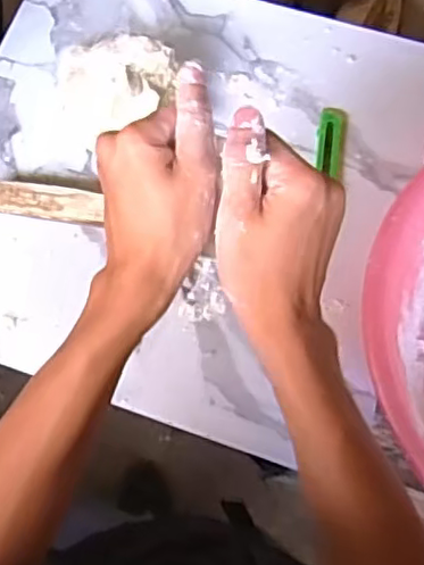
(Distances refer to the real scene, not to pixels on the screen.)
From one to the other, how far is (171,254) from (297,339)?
84 mm

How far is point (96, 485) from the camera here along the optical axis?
5.012ft

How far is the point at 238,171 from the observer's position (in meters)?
0.391

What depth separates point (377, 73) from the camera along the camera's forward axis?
31.60 inches

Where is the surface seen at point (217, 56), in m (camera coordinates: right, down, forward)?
(0.006, -0.264, 0.795)

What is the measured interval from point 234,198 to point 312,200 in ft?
0.139

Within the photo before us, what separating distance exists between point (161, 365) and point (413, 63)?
1.484 ft

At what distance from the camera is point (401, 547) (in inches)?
15.63

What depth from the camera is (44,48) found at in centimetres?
78.6

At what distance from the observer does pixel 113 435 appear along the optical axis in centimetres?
152.1

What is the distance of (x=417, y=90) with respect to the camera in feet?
2.649

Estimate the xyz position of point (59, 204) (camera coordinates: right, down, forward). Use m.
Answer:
(-0.156, -0.081, 0.702)

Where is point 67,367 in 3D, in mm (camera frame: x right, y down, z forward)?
(-82, 47, 398)

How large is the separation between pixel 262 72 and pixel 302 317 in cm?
46.4

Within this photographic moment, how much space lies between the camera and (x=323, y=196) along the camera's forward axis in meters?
0.398

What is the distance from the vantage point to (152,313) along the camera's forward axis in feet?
1.329

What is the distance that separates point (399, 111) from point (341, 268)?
0.642 feet

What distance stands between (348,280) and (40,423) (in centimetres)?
43.1
